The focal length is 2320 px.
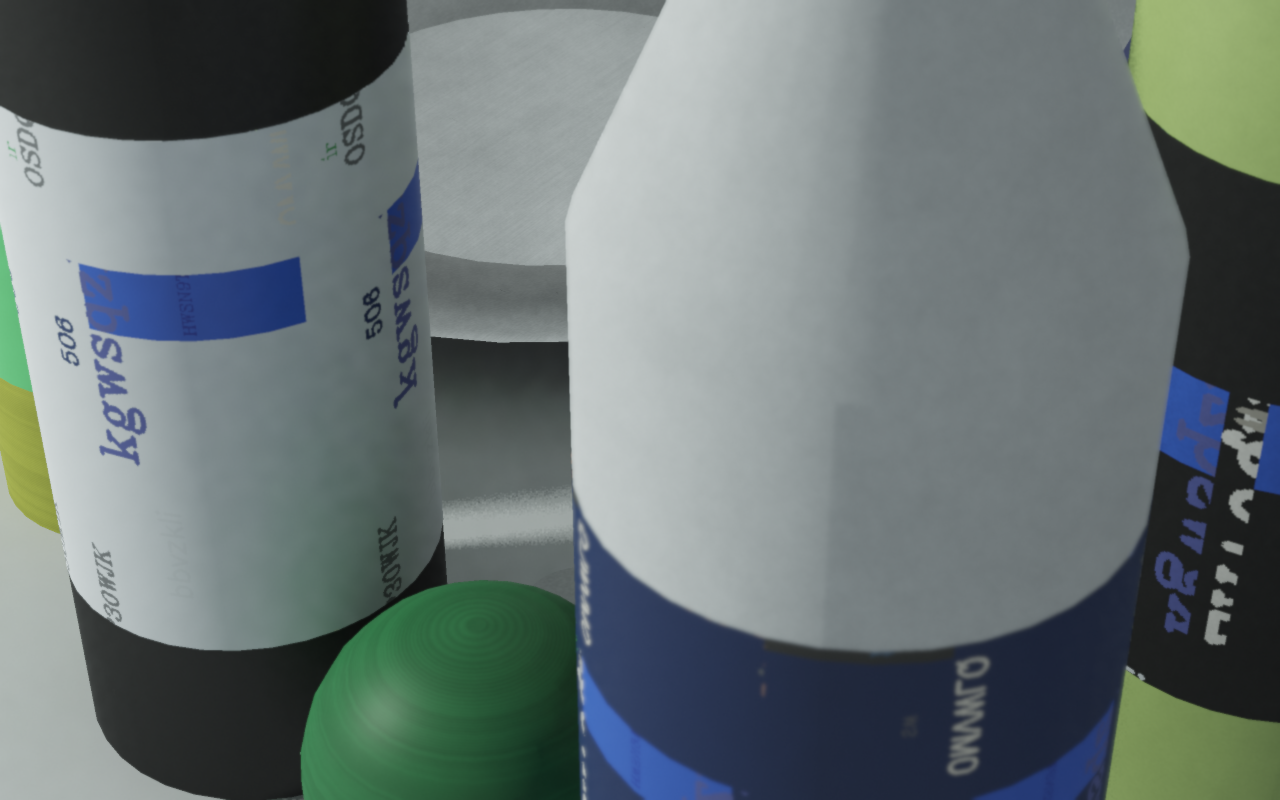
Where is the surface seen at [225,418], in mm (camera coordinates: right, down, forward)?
(-73, 3, 410)

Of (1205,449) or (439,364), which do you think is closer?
(1205,449)

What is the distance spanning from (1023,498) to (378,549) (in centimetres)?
20.1

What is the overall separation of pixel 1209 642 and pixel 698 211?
0.197 m

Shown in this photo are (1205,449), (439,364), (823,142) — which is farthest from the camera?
(439,364)

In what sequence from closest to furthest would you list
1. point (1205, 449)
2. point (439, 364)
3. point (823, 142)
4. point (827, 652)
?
point (823, 142)
point (827, 652)
point (1205, 449)
point (439, 364)

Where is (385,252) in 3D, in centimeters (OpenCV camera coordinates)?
(-4.5, -2.6, 41.2)

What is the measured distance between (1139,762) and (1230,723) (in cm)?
2.3

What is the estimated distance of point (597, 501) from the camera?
0.290 meters

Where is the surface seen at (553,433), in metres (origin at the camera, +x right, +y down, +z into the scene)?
(-0.021, 0.008, 0.564)

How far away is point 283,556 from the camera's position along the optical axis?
16.93 inches

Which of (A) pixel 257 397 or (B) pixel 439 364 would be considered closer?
(A) pixel 257 397

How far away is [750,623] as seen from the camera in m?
0.278

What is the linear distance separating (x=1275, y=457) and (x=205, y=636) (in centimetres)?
19.8

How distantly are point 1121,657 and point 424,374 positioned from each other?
17.7 centimetres

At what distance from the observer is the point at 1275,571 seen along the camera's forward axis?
404mm

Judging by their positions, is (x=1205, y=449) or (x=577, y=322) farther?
(x=1205, y=449)

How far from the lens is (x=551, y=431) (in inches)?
22.24

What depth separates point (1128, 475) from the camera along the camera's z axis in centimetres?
27.8

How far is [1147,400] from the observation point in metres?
0.274

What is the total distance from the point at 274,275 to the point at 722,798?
143mm

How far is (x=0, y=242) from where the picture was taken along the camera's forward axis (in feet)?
1.601

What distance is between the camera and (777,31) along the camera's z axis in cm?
25.0
